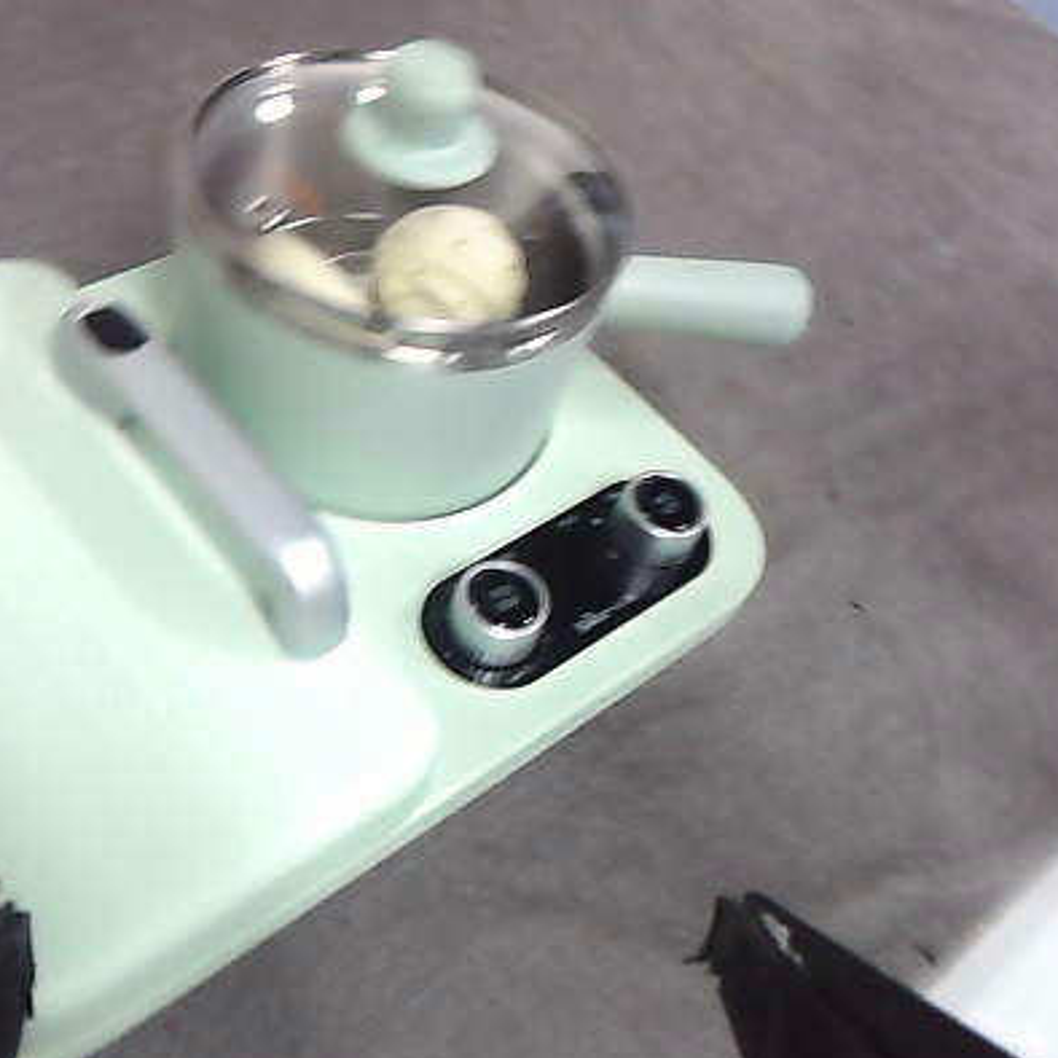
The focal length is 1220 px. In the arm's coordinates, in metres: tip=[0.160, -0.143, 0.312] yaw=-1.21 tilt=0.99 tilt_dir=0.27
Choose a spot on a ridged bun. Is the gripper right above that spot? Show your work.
Ridged bun: pixel (447, 264)
Going straight down, the gripper lands: below the picture
Offset right in the picture ≈ 0.041 m
Offset up in the picture ≈ 0.302 m
Picture right, in the arm's axes = (cos(yaw), sin(yaw)) = (cos(-1.21), sin(-1.21)) = (0.353, -0.936)
Picture up, in the arm's axes = (-sin(yaw), cos(yaw)) = (0.936, 0.353)
Move = offset right × picture right + offset up × picture up = 0.041 × (0.353, -0.936) + 0.302 × (0.936, 0.353) = (0.297, 0.068) m
Target = tip + move = (0.160, -0.143) + (0.297, 0.068) = (0.457, -0.075) m
Distance to move = √(0.297² + 0.068²) = 0.305 m
Lined up (within 0.02 m)? 0.305 ≥ 0.02, so no
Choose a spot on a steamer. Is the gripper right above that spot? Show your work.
Steamer: pixel (388, 401)
Going straight down, the gripper lands: below the picture
Offset right in the picture ≈ 0.023 m
Offset up in the picture ≈ 0.248 m
Picture right, in the arm's axes = (cos(yaw), sin(yaw)) = (cos(-1.21), sin(-1.21)) = (0.353, -0.936)
Picture up, in the arm's axes = (-sin(yaw), cos(yaw)) = (0.936, 0.353)
Move = offset right × picture right + offset up × picture up = 0.023 × (0.353, -0.936) + 0.248 × (0.936, 0.353) = (0.240, 0.066) m
Target = tip + move = (0.160, -0.143) + (0.240, 0.066) = (0.400, -0.077) m
Distance to move = √(0.240² + 0.066²) = 0.249 m
Lined up (within 0.02 m)? 0.249 ≥ 0.02, so no
